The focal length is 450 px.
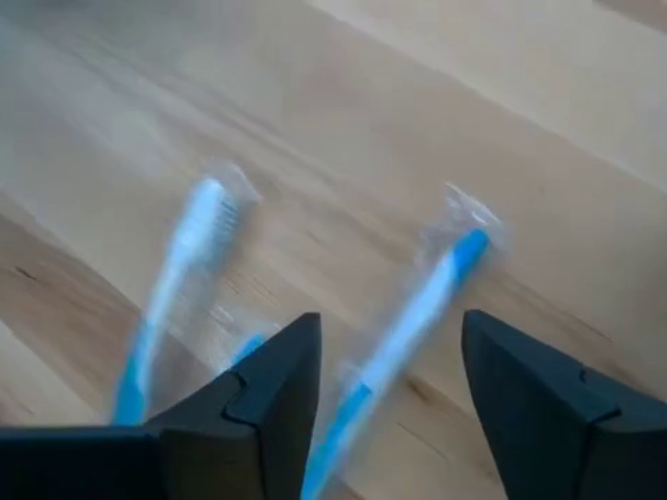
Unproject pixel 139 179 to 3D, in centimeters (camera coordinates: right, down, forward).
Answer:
(-7.7, -2.8, 18.4)

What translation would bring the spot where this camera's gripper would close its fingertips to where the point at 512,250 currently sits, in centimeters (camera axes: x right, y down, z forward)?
(4.1, -1.8, 3.3)

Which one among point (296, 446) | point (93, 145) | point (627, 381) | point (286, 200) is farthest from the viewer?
point (93, 145)

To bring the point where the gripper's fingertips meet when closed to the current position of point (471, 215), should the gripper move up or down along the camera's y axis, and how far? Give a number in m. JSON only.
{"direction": "up", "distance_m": 0.030}

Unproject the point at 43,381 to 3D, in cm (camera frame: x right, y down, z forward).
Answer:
(-11.7, 5.3, 18.8)

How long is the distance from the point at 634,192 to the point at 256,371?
126 millimetres

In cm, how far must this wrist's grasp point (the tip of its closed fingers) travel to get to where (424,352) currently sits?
4.3

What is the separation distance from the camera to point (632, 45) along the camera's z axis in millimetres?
137

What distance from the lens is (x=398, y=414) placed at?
14.7 centimetres

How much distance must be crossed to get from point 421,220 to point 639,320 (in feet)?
0.238

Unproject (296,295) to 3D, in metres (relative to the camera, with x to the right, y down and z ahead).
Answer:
(-0.013, 0.016, 0.161)

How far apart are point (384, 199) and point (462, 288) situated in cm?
4.0

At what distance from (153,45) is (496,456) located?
19.3 centimetres

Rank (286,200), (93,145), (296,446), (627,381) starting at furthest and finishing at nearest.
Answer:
(93,145), (286,200), (627,381), (296,446)

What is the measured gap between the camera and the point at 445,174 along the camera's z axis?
0.493 feet

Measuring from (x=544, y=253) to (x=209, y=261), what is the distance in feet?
0.385

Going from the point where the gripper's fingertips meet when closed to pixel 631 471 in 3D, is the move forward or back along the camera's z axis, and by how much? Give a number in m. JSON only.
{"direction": "back", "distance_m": 0.060}

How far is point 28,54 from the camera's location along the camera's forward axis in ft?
0.680

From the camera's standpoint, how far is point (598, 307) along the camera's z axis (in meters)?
0.133

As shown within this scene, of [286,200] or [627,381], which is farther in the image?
[286,200]

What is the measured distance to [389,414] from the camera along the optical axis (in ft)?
0.485

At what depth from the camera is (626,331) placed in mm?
130

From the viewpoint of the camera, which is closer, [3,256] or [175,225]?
[175,225]

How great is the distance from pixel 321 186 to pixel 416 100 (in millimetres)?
45

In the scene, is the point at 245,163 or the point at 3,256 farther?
the point at 3,256

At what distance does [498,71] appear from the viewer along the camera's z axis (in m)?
0.148

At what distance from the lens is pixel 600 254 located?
0.441 feet
